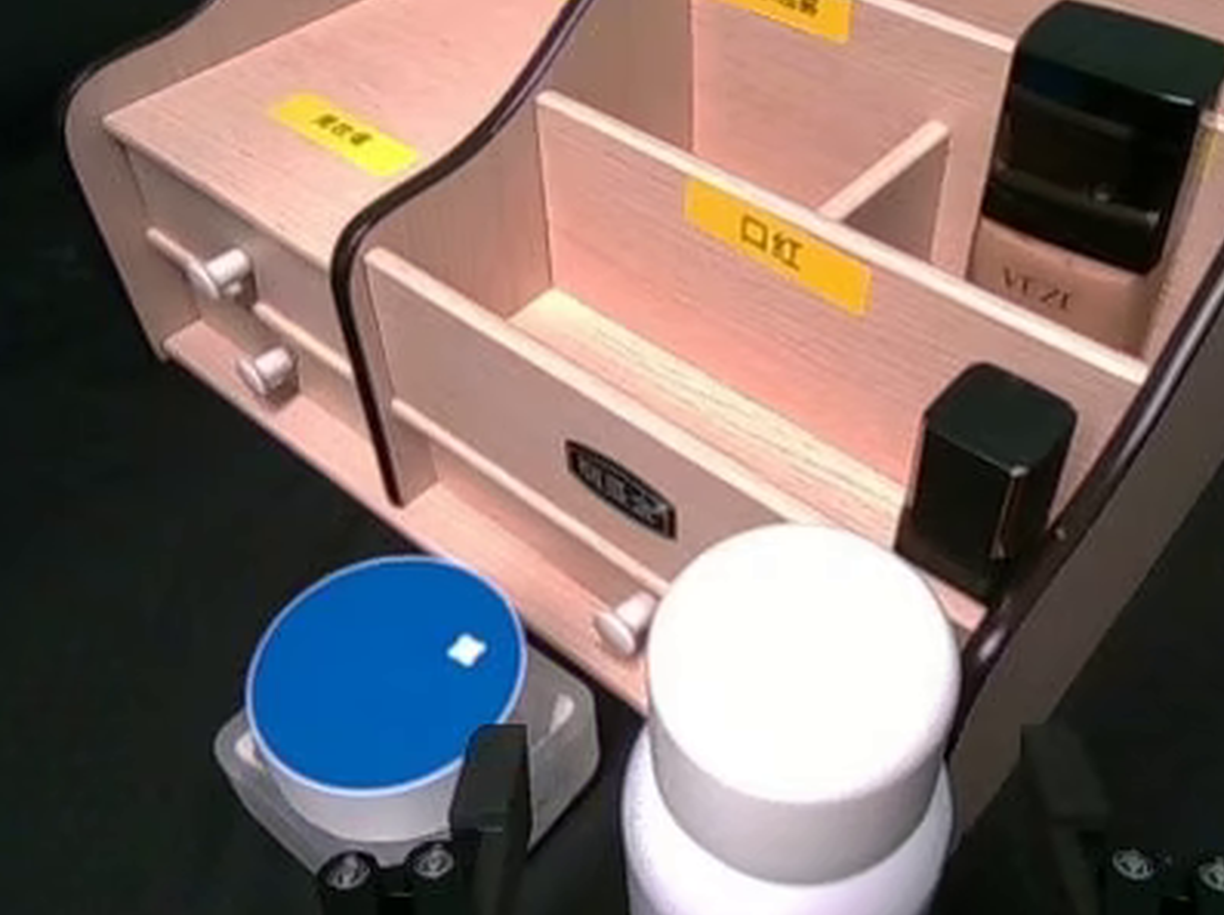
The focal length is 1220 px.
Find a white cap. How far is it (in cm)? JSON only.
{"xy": [803, 654], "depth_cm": 13.7}
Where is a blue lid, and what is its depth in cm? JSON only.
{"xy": [393, 657], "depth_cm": 23.6}
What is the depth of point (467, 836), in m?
0.14
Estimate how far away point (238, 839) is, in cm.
26.5
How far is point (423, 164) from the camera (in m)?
0.31
